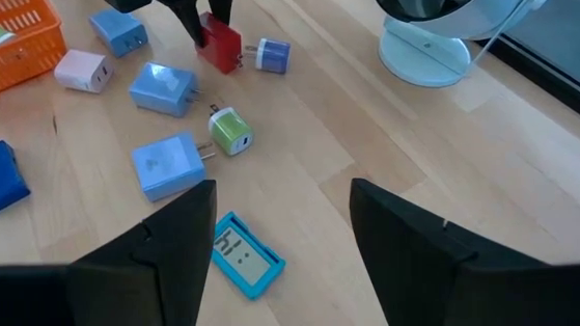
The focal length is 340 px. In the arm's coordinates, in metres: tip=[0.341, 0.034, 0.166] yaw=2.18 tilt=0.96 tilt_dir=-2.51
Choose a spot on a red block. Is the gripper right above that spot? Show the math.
Red block: pixel (222, 49)
Going straight down, the gripper lands at: (275, 293)
Gap right in the picture ≈ -0.053 m
Gap up in the picture ≈ 0.243 m
Picture right, in the arm's axes = (cos(yaw), sin(yaw)) = (cos(2.18), sin(2.18)) = (-0.572, 0.820)
Picture up, in the arm's axes = (-sin(yaw), cos(yaw)) = (-0.820, -0.572)
Move = gap right × picture right + gap up × picture up = -0.053 × (-0.572, 0.820) + 0.243 × (-0.820, -0.572) = (-0.169, -0.182) m
Target = tip + move = (0.341, 0.034) + (-0.169, -0.182) = (0.172, -0.148) m
Distance to move = √((-0.169)² + (-0.182)²) = 0.248 m
Lined up (within 0.02 m)? 0.248 ≥ 0.02, so no
